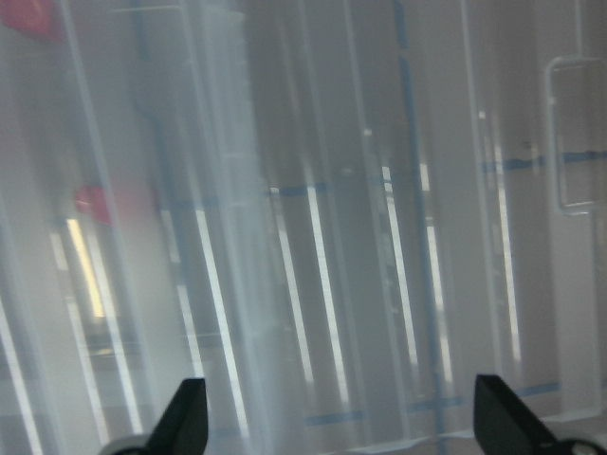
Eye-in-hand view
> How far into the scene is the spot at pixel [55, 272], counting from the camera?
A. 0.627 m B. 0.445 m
B. 0.445 m
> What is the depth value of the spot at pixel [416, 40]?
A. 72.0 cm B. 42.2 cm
B. 42.2 cm
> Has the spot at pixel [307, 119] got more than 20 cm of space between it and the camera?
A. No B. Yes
B. Yes
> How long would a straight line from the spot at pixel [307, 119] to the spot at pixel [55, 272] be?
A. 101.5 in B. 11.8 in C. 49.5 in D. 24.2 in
B. 11.8 in
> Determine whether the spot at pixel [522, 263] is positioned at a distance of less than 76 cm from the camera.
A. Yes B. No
A. Yes
